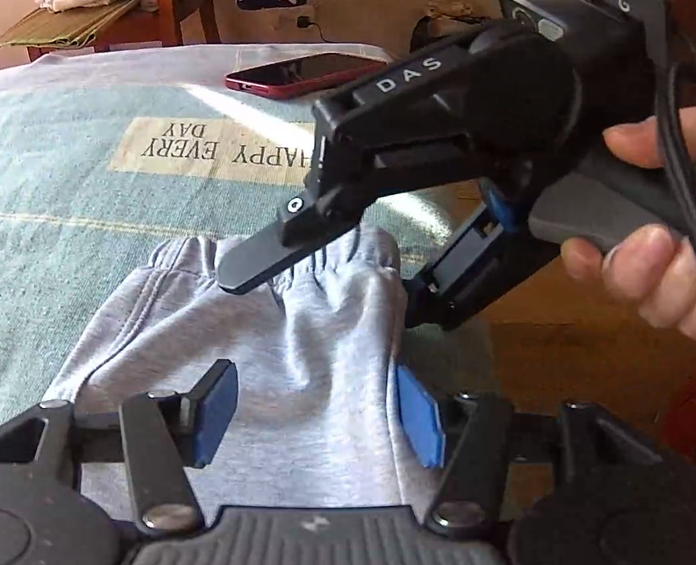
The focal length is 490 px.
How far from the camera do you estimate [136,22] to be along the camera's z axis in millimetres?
858

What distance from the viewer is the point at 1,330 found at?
0.659 feet

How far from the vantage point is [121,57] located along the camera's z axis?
1.488 ft

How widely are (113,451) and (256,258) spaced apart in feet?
0.330

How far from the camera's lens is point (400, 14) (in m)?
1.246

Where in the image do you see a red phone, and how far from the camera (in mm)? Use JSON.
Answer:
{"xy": [307, 73], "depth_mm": 407}

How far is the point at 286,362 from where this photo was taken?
7.54 inches

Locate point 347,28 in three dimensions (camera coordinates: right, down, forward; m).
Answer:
(0.007, -0.714, 1.276)

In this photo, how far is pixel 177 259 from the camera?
0.770ft

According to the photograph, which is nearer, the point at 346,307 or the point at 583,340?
the point at 346,307

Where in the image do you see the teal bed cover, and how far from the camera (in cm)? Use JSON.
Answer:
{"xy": [22, 179], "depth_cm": 28.6}

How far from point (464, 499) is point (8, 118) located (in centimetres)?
45.8

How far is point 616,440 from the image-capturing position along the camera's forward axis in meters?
0.081

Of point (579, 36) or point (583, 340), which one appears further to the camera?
point (583, 340)

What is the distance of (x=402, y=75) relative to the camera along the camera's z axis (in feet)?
0.463

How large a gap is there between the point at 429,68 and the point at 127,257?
184 mm

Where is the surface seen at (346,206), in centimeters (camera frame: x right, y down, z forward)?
(0.0, -2.5, 16.4)

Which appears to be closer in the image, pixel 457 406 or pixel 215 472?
pixel 457 406

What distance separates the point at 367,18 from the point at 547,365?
3.350ft

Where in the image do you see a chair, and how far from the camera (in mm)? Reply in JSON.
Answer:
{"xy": [162, 14], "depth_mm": 877}
